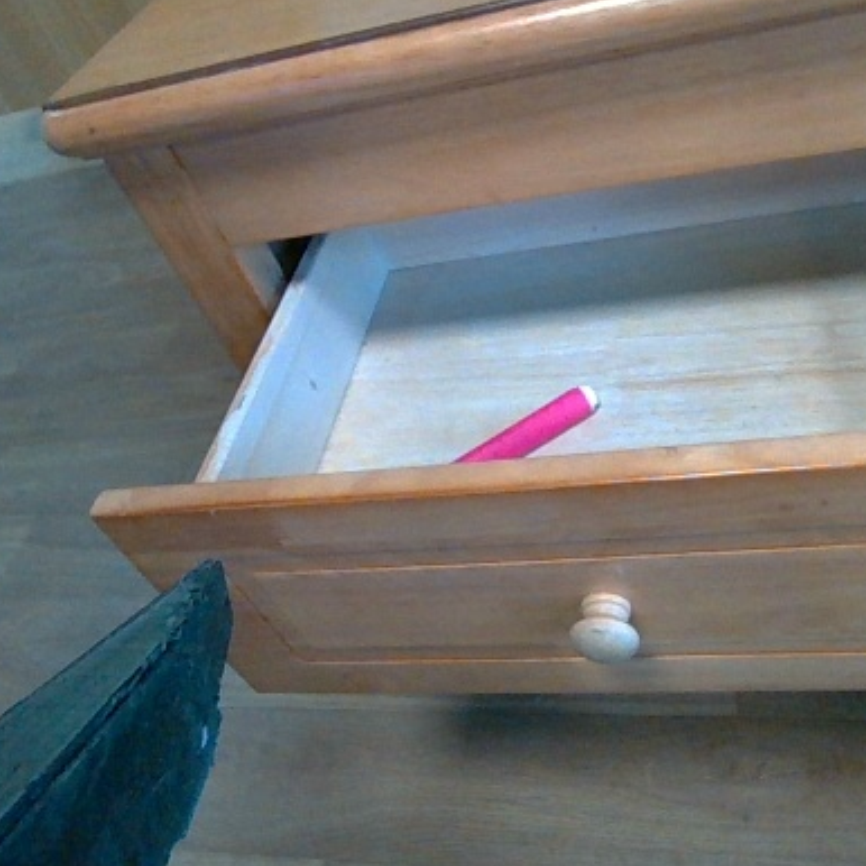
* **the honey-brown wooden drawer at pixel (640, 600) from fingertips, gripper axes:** right by 0.040 m, then down by 0.162 m, then forward by 0.167 m
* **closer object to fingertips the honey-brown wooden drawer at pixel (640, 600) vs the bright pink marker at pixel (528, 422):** the honey-brown wooden drawer
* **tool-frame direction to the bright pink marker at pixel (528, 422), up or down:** down
